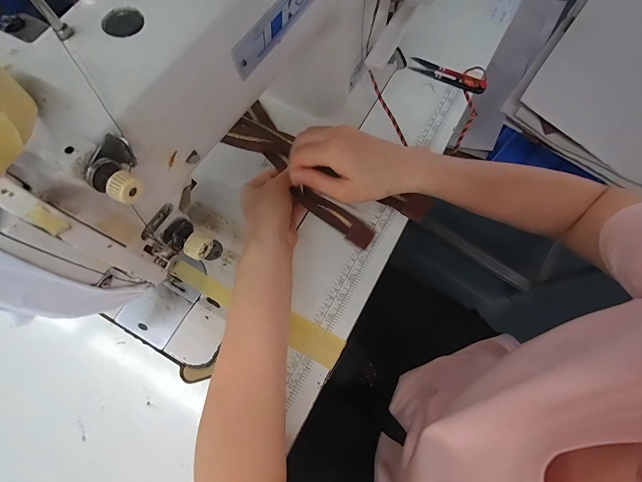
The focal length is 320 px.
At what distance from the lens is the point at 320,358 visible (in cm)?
32.5

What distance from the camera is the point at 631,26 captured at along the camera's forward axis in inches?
32.83

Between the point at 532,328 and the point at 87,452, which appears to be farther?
the point at 532,328

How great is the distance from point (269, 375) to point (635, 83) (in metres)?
1.355

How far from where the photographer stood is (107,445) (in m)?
0.349

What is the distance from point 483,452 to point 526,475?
0.089ft

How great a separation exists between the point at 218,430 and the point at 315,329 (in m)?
0.132

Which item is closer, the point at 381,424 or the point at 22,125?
the point at 22,125

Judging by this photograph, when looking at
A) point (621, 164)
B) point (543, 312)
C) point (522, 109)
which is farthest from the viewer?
point (621, 164)

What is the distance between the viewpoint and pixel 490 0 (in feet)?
1.593

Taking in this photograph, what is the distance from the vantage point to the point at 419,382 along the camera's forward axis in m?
0.432

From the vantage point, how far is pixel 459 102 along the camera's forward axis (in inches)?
16.79

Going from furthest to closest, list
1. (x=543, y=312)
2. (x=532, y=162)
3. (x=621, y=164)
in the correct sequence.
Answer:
1. (x=621, y=164)
2. (x=543, y=312)
3. (x=532, y=162)

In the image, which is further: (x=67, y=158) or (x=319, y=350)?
(x=319, y=350)

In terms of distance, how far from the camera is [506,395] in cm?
23.5

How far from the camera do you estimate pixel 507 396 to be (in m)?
0.234

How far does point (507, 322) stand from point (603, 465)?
1.096m

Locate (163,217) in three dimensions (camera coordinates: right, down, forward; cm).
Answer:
(-10.6, -1.5, 21.6)

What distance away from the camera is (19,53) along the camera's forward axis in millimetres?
171

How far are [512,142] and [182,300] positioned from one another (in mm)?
597

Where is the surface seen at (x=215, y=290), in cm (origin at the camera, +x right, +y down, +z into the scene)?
(-11.5, 5.4, 34.7)

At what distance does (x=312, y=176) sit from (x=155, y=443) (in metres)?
0.364

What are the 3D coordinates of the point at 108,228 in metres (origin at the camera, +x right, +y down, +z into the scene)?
(-0.119, -0.007, 0.180)
